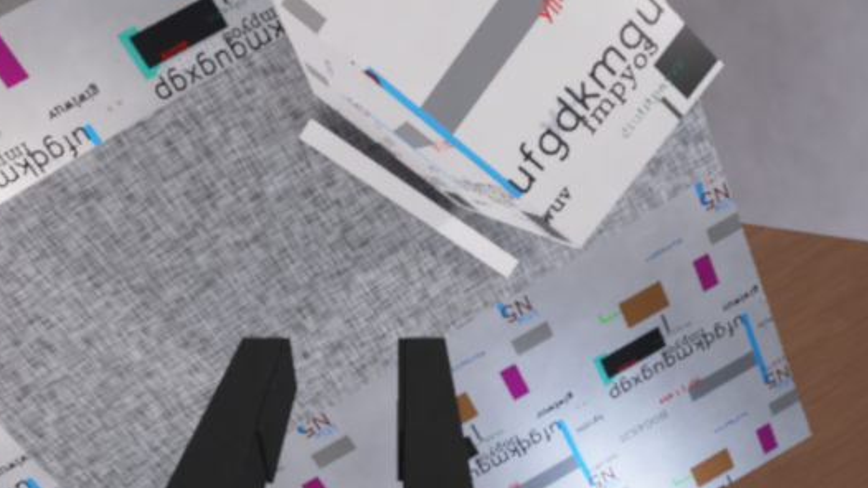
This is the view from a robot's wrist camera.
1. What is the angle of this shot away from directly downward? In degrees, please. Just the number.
13
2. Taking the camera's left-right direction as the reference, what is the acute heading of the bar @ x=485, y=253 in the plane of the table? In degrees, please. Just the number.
35
